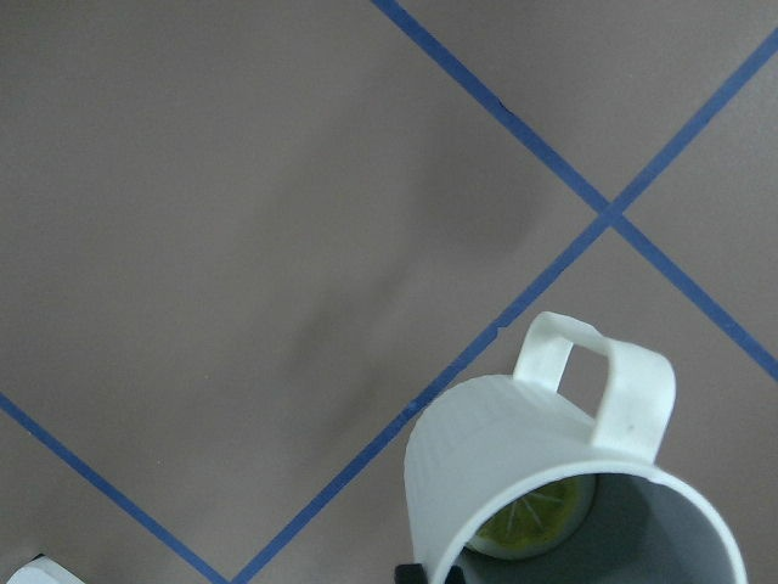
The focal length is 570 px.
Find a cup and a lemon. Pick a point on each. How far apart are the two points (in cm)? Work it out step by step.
Cup: at (501, 437), depth ≈ 16.7 cm
Lemon: at (533, 523), depth ≈ 22.4 cm
Offset across the image ≈ 5.4 cm
Depth offset = 22.4 − 16.7 = 5.7 cm
Straight-line distance = √(offset across the image² + depth offset²) = √(5.4² + 5.7²) = 7.9 cm
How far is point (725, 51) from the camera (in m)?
0.339
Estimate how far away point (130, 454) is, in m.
0.418
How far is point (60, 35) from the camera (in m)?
0.366
